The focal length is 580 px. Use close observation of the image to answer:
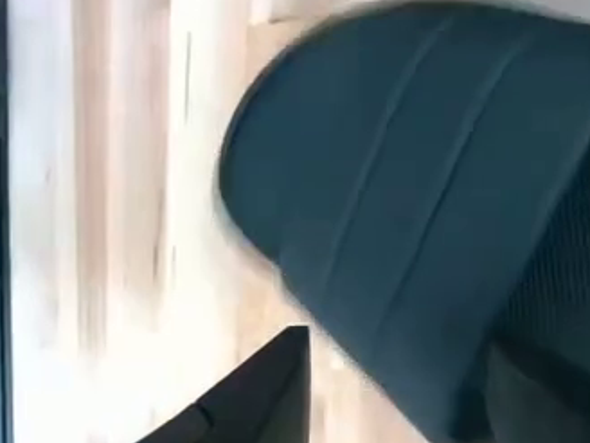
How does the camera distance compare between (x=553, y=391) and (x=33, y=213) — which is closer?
(x=553, y=391)

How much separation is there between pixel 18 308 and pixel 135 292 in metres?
0.11

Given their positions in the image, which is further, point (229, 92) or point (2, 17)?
point (2, 17)

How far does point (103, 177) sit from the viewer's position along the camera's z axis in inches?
11.49

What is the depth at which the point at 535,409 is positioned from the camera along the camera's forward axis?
0.08 meters

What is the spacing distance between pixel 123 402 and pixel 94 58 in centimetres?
16.4

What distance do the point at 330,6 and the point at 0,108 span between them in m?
0.22

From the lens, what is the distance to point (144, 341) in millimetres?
270

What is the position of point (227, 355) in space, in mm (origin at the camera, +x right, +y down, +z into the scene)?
(-26, 53, 234)

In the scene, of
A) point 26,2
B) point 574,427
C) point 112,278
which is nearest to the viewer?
point 574,427

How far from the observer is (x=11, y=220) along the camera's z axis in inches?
13.77

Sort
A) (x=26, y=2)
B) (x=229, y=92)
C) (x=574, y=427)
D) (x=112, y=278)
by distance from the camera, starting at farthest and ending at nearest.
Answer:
(x=26, y=2)
(x=112, y=278)
(x=229, y=92)
(x=574, y=427)

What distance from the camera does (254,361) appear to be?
0.295 feet

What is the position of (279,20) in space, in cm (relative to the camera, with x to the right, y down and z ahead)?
(-0.5, -7.3, 22.1)

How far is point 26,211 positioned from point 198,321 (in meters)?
0.15

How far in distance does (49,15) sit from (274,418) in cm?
30.5

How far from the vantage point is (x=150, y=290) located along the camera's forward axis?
26.8 centimetres

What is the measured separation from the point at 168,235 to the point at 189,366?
2.24 inches

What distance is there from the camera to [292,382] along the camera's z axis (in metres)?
0.08

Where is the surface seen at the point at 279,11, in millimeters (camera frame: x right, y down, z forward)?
(-5, -77, 221)

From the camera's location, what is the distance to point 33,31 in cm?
33.2

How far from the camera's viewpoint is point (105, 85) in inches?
11.43

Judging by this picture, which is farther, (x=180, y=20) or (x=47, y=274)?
(x=47, y=274)
